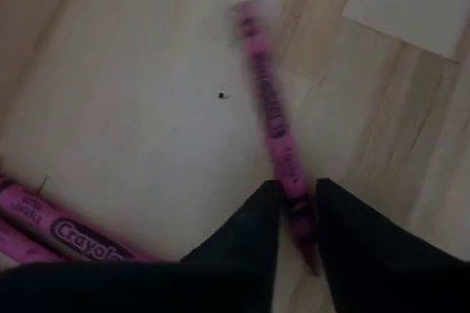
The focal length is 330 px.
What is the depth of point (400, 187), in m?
0.10
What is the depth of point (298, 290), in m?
0.10
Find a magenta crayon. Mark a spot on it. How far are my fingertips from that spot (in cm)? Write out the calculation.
Where the fingertips would meet: pixel (297, 192), depth ≈ 10.9 cm
Magenta crayon: pixel (266, 104), depth ≈ 10.7 cm
Forward = object depth − fingertip depth = 10.7 − 10.9 = -0.2 cm
Right of the fingertips ≈ -1.0 cm
Down from the fingertips ≈ -2.9 cm
Distance = √(forward² + right² + down²) = √((-0.2)² + (-1.0)² + (-2.9)²) = 3.1 cm
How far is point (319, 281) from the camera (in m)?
0.10
